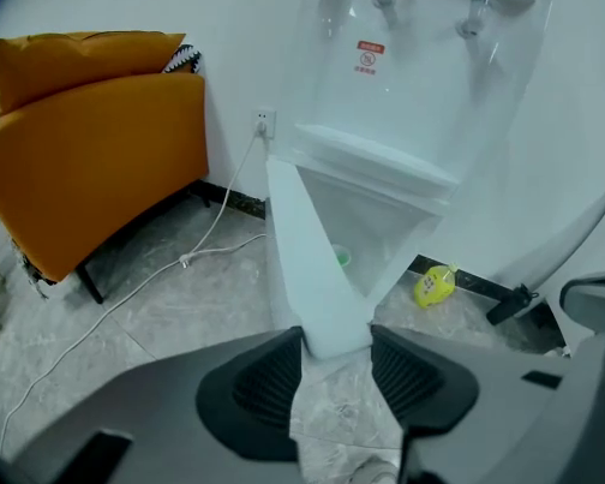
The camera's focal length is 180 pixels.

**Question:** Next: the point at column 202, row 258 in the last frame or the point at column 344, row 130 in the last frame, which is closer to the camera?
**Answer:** the point at column 344, row 130 in the last frame

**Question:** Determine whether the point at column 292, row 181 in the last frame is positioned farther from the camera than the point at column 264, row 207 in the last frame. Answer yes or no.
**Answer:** no

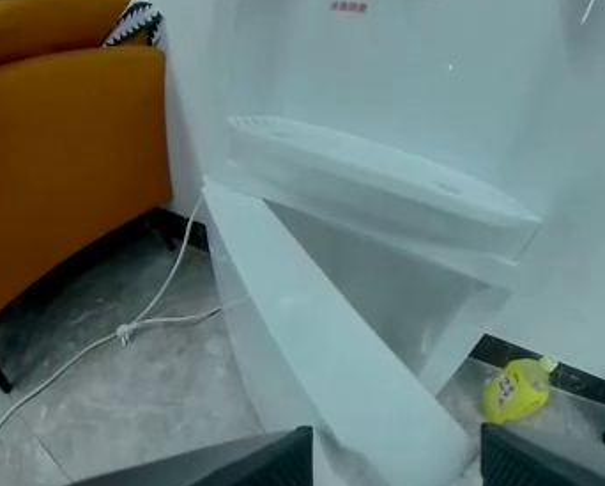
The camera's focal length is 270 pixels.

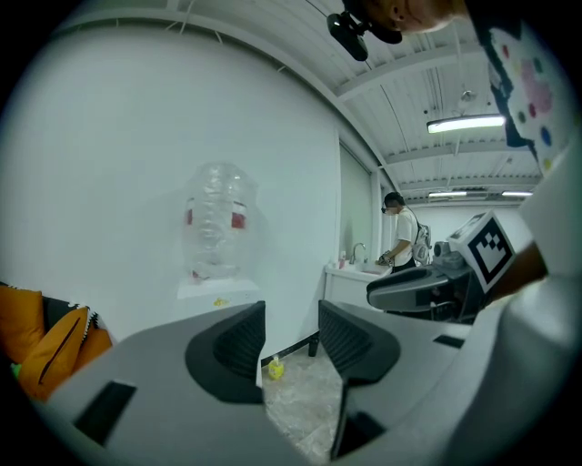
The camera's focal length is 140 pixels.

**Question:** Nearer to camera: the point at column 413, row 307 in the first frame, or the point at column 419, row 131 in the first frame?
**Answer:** the point at column 419, row 131 in the first frame

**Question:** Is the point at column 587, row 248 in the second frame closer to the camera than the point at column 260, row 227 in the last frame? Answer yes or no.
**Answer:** yes

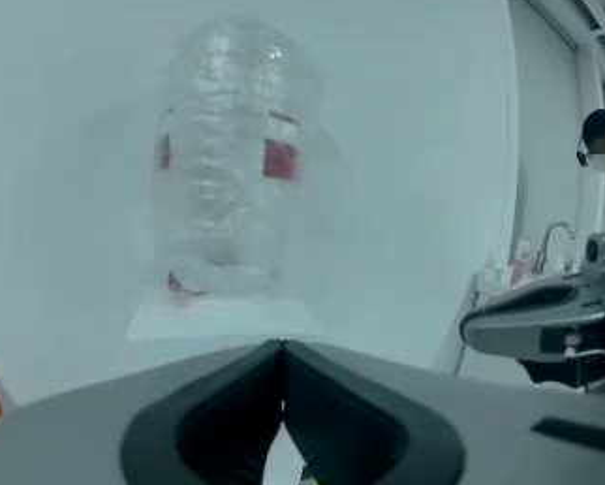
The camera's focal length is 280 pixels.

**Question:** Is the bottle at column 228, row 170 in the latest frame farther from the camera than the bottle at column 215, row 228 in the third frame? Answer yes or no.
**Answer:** no

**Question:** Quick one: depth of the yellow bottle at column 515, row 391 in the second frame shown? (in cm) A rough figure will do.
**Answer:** roughly 33 cm

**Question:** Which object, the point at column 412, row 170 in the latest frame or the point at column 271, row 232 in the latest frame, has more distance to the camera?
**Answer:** the point at column 412, row 170 in the latest frame

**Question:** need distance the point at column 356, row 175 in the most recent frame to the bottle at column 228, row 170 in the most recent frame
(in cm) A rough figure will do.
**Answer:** roughly 46 cm

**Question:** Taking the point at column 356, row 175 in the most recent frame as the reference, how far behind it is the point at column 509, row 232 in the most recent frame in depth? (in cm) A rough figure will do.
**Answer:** roughly 34 cm

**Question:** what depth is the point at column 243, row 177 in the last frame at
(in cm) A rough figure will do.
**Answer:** roughly 39 cm

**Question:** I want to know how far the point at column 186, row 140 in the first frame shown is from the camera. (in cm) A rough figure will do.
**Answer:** roughly 55 cm

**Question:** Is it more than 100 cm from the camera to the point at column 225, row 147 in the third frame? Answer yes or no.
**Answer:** no

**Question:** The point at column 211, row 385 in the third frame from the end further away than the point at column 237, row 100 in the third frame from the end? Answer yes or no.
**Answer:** yes

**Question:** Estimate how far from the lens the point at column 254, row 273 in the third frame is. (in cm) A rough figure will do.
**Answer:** roughly 81 cm

